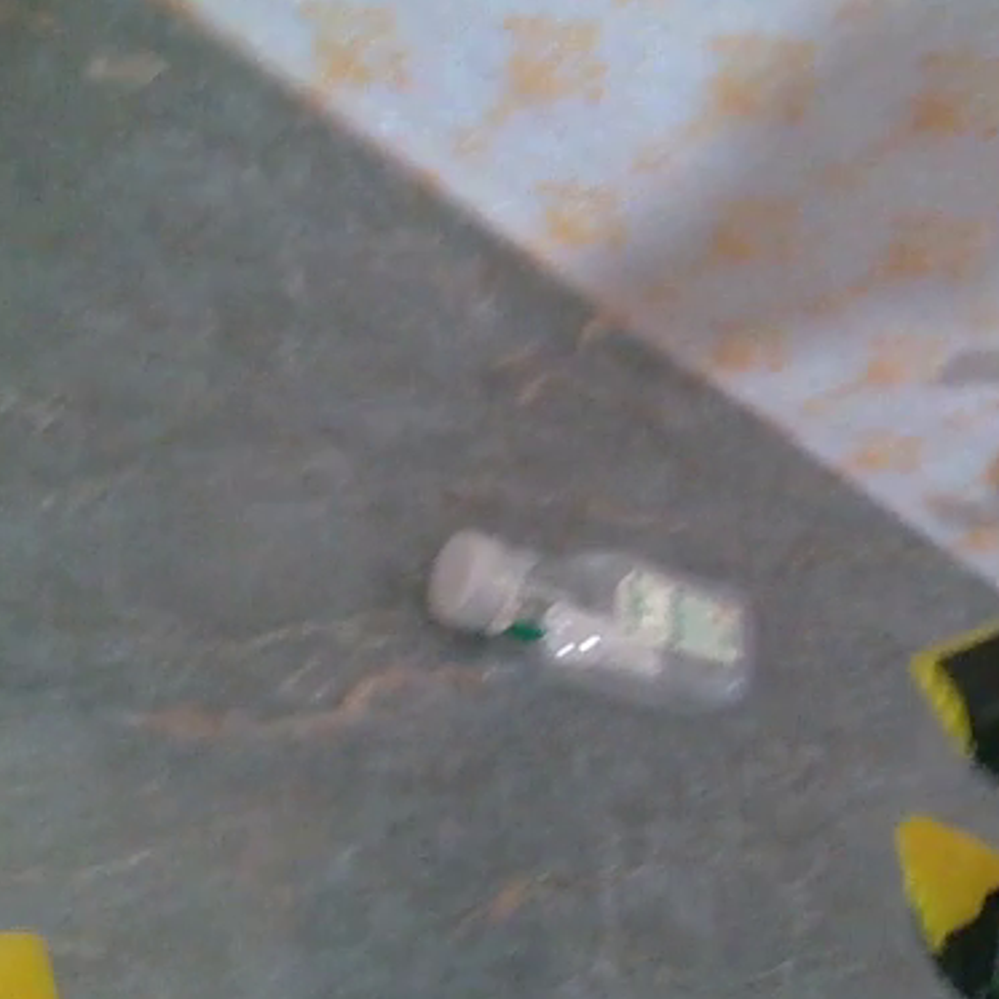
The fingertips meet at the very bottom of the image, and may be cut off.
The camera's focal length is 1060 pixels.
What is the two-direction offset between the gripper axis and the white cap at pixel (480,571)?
3.8cm to the left / 12.5cm down
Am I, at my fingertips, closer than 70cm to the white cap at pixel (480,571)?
yes
